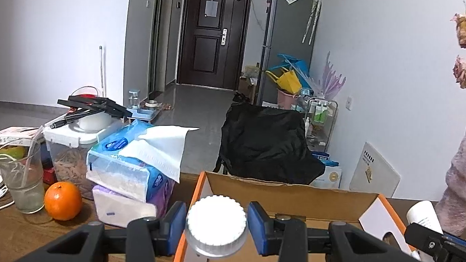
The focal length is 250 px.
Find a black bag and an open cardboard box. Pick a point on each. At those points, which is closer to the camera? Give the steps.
Black bag: pixel (267, 147), depth ≈ 146.7 cm
Open cardboard box: pixel (287, 199), depth ≈ 41.3 cm
Depths: 41.3 < 146.7
Closer: open cardboard box
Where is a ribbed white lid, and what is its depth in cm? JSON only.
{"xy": [216, 230], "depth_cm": 13.8}
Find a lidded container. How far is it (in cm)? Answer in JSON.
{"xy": [73, 150], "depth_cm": 35.6}
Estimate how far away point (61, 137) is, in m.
0.343
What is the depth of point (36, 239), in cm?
29.0
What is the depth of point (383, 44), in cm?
120.1
